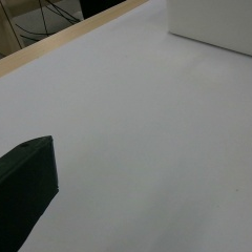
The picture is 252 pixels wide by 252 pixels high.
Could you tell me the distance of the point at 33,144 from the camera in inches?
3.26

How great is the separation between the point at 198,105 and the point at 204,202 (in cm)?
12.8

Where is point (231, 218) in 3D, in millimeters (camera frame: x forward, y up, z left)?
(179, -77, -87)

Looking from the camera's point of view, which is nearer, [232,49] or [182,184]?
[182,184]

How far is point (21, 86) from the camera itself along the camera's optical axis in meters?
0.339

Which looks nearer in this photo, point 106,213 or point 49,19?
point 106,213

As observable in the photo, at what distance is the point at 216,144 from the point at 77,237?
159 millimetres

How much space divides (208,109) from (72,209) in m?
0.187

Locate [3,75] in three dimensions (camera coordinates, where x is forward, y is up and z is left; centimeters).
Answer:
(39.6, 8.4, 20.0)

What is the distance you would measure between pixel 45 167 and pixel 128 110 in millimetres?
207

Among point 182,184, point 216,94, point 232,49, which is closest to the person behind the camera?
point 182,184

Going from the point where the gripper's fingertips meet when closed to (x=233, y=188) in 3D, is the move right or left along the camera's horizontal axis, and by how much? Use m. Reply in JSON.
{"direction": "right", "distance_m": 0.077}

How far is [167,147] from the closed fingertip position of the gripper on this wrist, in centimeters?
12.9

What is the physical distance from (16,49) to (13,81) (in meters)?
1.511

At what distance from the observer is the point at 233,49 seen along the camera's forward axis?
350 millimetres

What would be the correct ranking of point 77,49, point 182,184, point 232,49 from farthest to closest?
point 77,49, point 232,49, point 182,184

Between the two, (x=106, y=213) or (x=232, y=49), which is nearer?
(x=106, y=213)

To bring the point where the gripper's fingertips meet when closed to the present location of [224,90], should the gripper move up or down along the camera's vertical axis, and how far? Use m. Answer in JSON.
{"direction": "up", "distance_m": 0.055}

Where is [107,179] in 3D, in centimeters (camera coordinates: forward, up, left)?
(21.8, -5.0, 1.7)

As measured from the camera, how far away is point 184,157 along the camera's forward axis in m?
0.226

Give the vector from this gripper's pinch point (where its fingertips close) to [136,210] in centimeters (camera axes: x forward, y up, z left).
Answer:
(8.2, -6.4, 1.2)

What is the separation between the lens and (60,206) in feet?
0.669

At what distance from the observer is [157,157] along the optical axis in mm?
230

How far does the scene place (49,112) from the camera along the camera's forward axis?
29.4cm

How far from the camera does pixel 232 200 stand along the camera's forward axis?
0.620 ft

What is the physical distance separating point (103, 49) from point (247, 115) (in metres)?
0.259

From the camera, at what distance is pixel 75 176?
0.224 meters
